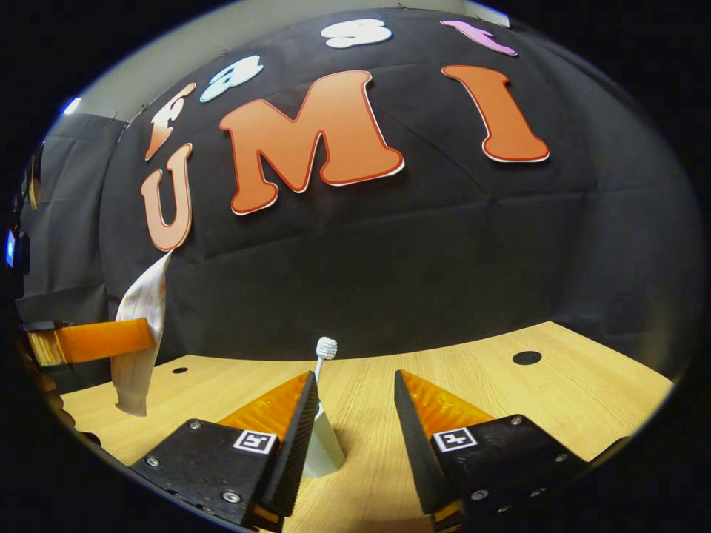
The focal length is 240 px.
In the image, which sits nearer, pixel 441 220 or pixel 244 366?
pixel 441 220

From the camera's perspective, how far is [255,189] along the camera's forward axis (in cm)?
45.1

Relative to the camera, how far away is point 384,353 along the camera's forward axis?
1.587 ft

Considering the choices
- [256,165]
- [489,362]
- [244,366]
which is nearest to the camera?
[489,362]

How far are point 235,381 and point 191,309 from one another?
0.302 m

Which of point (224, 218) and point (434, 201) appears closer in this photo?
point (434, 201)

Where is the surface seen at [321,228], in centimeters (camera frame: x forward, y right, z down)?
(44.9, -6.4, -8.3)

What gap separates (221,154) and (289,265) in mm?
362

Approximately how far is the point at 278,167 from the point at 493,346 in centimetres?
58.9

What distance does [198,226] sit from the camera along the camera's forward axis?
508mm

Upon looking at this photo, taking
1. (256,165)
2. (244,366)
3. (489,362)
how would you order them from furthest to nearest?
(244,366), (256,165), (489,362)

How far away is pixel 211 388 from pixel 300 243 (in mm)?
416

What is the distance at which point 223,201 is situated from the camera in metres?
0.478

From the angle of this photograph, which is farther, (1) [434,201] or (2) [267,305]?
(2) [267,305]

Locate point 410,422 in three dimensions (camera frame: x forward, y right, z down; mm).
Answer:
(88, 27, 83)

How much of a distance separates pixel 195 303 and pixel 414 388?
2.191 feet

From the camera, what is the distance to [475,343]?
1.397 feet

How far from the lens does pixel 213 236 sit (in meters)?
0.504

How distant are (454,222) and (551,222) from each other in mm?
218

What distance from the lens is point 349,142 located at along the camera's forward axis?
0.394m

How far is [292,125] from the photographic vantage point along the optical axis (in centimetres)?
40.4

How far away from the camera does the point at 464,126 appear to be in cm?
34.9

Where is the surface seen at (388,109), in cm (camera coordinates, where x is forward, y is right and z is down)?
(37.0, 6.6, -34.8)
